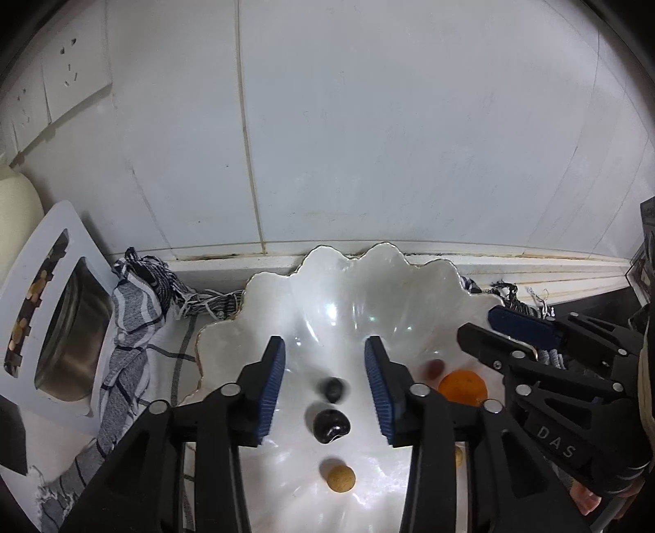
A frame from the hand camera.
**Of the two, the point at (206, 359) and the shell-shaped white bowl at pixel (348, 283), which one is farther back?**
shell-shaped white bowl at pixel (348, 283)

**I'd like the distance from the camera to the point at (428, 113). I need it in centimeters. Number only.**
14.6

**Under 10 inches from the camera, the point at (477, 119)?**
yes

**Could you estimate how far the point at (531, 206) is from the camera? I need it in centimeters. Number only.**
21.0

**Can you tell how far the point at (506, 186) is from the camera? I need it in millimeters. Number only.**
192

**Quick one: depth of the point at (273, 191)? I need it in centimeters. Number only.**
19.7

